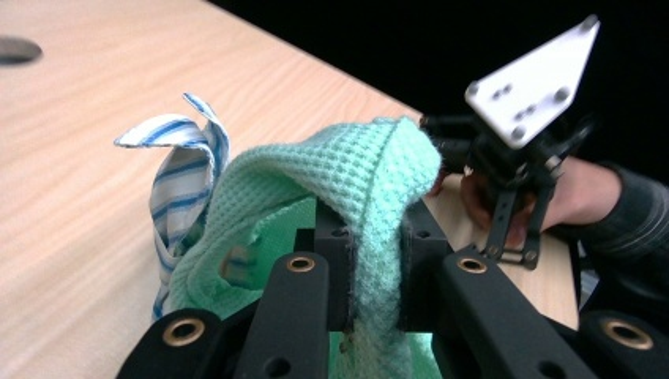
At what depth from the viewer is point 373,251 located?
0.273ft

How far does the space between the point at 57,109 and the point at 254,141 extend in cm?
14.9

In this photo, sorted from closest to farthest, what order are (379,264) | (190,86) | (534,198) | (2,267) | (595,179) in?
(379,264), (2,267), (534,198), (595,179), (190,86)

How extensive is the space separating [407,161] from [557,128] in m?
0.180

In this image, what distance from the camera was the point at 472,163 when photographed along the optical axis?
0.269 meters

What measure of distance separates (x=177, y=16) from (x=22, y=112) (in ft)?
0.747

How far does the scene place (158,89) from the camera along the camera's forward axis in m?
0.312

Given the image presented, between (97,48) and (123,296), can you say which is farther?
(97,48)

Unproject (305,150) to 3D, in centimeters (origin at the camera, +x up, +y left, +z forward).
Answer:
(1.1, 0.8, 9.3)

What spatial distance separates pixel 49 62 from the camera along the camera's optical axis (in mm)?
291

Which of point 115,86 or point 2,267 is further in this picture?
point 115,86

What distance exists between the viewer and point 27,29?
312mm

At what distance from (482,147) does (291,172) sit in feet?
0.689

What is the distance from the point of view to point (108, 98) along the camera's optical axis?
284mm

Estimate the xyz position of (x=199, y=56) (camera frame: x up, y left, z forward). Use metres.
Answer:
(0.144, 0.146, 0.368)

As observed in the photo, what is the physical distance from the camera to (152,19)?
38.8cm

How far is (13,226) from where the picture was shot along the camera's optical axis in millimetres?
192

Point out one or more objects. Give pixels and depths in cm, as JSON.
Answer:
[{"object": "green waffle cloth", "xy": [371, 169], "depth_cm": 8.7}]
